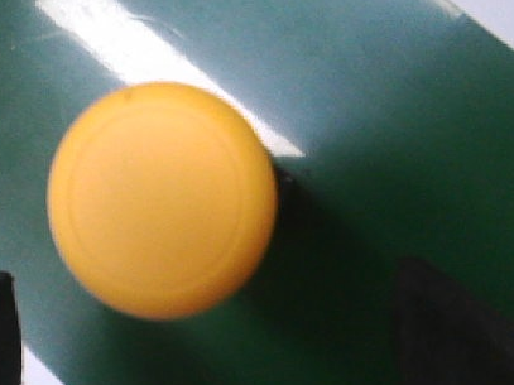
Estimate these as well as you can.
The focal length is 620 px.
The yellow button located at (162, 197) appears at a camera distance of 9.9 cm.
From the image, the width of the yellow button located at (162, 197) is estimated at 3.8 cm.
